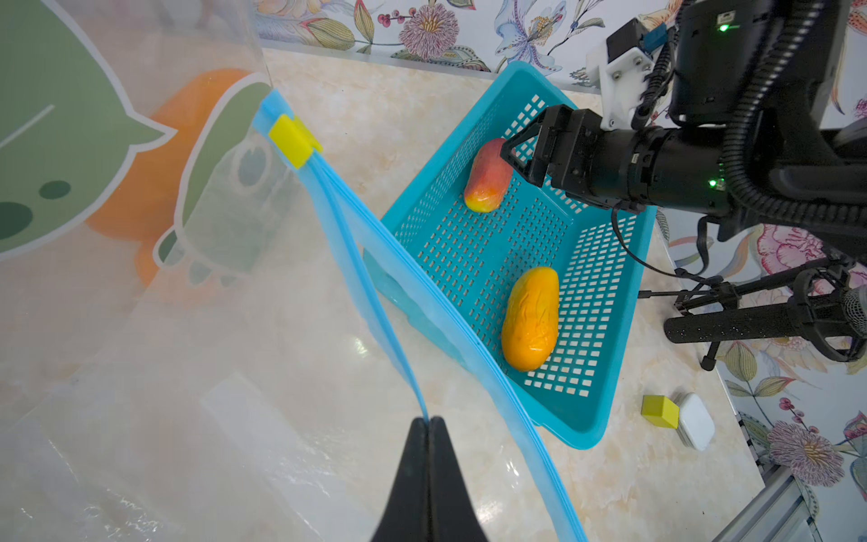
In the real world, how wide is the yellow fruit at (x=534, y=300)? A rough figure will do.
Answer:
0.06 m.
how big is the yellow fruit at (x=534, y=300) lengthwise
A rough figure will do.
Answer:
0.11 m.
